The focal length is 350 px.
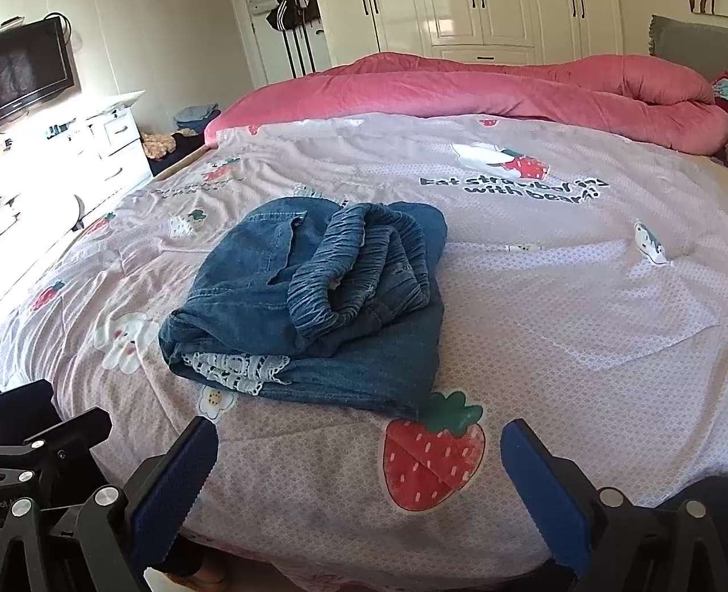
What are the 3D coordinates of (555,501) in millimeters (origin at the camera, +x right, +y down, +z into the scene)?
(47, 48, 65)

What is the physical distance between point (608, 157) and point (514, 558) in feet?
1.947

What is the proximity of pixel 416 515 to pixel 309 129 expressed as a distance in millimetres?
804

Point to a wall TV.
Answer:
[8,80]

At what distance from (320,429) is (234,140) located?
935 mm

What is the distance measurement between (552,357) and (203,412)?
0.242 metres

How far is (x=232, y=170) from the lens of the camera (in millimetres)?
671

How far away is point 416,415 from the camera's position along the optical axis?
18.7 cm

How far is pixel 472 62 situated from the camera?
7.198 ft

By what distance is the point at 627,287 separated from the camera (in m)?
0.227

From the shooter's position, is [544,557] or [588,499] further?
[544,557]

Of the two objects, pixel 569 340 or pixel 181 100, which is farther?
pixel 181 100

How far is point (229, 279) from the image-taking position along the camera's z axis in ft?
0.766

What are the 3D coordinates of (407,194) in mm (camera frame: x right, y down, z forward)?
(55, -128, 427)

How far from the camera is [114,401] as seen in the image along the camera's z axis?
0.245 metres

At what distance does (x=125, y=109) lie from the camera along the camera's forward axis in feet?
4.309

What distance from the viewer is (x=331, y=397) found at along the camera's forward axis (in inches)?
7.76

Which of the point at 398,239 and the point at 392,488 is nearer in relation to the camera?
the point at 392,488
